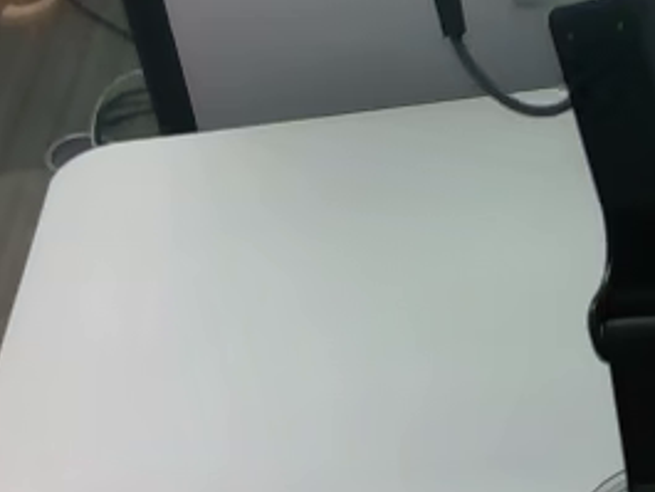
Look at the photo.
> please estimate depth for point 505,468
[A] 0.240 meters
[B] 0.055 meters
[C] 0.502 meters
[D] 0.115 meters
[C] 0.502 meters
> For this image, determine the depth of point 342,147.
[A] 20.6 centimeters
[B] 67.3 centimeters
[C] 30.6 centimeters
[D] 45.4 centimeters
[B] 67.3 centimeters
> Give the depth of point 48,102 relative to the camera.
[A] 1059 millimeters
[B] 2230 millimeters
[B] 2230 millimeters
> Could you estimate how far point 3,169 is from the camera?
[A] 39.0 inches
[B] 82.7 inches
[B] 82.7 inches
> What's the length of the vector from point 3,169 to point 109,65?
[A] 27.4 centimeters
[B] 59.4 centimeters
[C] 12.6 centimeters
[A] 27.4 centimeters
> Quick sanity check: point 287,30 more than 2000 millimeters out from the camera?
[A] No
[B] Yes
[A] No
